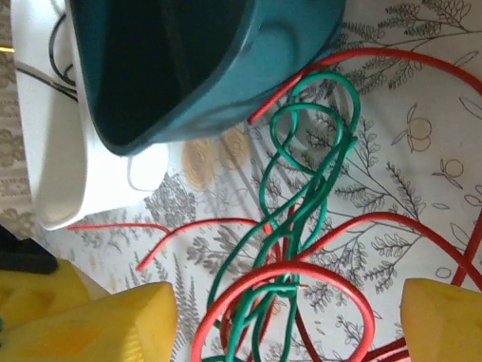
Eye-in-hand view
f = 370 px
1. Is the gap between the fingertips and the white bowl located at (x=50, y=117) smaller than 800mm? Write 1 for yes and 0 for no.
1
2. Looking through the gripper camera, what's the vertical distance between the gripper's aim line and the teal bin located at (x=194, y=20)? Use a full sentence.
The up/down offset of the teal bin from the tool axis, in the end effector's frame, is 50mm up.
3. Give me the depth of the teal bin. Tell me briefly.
Measured from the camera, the teal bin is 247mm away.
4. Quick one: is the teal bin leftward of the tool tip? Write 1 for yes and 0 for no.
1
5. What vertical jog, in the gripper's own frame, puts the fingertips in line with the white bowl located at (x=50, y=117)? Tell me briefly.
You'd move 44mm down.
